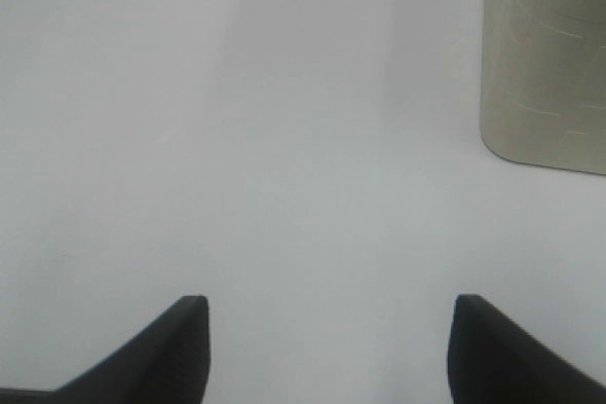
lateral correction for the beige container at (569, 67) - Right.
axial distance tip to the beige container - 23 centimeters.
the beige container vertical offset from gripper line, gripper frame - Up 3 centimeters.
